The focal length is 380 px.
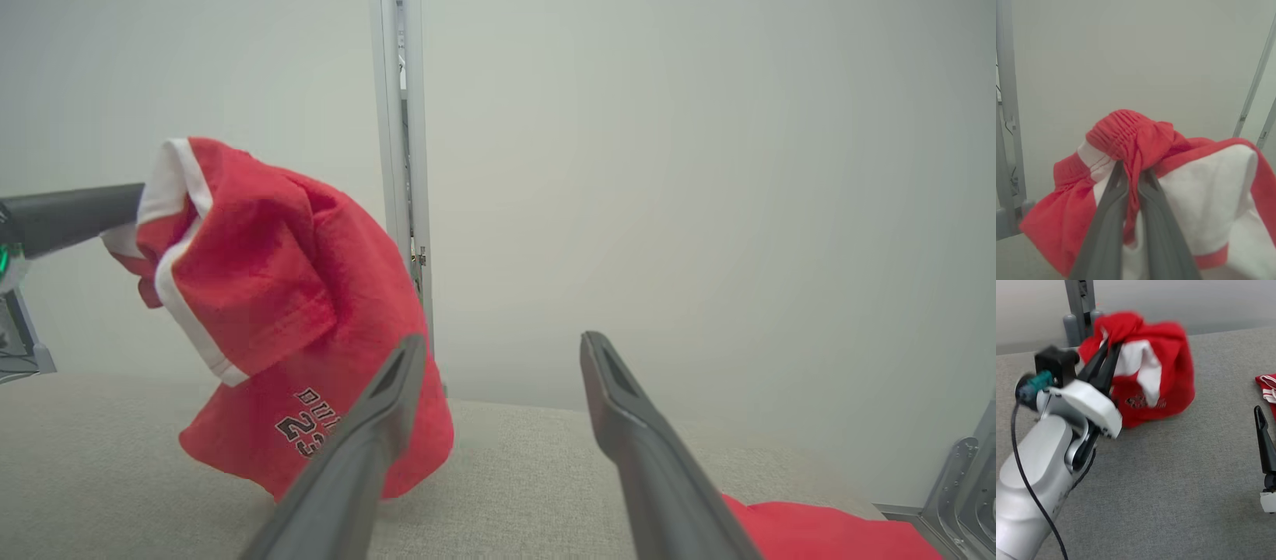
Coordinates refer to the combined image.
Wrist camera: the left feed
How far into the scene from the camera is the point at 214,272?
0.15 m

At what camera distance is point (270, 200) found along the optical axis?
16.0 cm

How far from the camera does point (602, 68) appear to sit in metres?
0.54

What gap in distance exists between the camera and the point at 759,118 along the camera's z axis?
0.52 m

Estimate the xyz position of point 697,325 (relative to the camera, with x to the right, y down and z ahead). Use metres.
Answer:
(0.322, 0.024, 0.623)

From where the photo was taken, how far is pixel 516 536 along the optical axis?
26.5 cm

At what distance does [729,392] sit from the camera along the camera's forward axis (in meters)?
0.65

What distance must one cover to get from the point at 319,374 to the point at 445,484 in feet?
0.50

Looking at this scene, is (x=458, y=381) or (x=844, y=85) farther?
(x=458, y=381)

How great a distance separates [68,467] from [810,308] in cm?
89.6

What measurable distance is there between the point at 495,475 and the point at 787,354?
55.2 centimetres

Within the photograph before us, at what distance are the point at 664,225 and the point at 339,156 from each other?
531mm

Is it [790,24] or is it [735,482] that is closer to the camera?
[735,482]

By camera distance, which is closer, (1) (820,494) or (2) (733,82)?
(1) (820,494)

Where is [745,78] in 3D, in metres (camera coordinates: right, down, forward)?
(0.332, -0.313, 0.506)

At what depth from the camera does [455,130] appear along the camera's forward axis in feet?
1.96

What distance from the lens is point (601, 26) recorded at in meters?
0.52
